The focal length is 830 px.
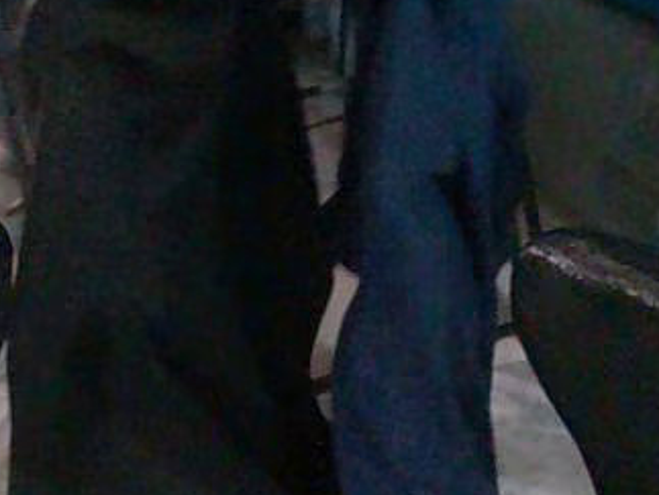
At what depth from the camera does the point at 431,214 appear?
382 mm

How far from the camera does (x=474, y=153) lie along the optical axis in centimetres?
39.3

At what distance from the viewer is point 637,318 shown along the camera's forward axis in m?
0.083

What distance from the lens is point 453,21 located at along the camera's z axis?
37.1 centimetres

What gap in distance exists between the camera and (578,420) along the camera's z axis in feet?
0.301

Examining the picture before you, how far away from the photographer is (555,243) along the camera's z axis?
99 mm

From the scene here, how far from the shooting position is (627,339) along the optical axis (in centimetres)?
8.4

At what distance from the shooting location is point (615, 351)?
0.086m
